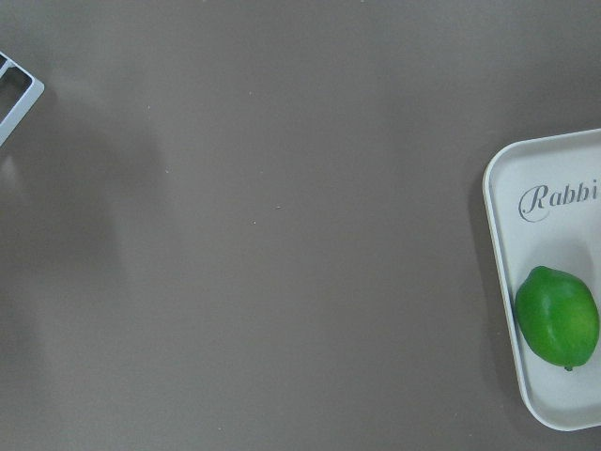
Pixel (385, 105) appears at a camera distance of 34.5 cm.
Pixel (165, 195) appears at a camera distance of 33.8 cm.
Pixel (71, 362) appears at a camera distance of 33.1 cm.
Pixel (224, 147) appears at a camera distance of 34.1 cm.
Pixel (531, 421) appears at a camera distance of 33.7 cm.
